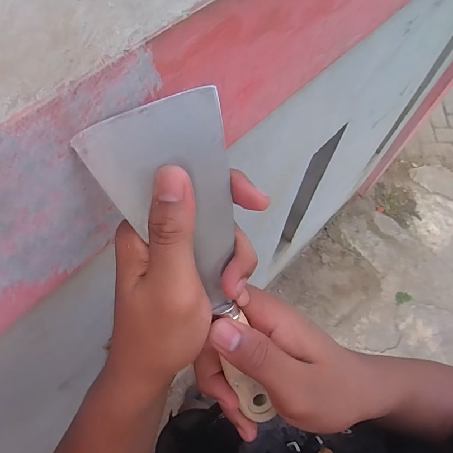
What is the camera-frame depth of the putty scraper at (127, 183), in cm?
19.6
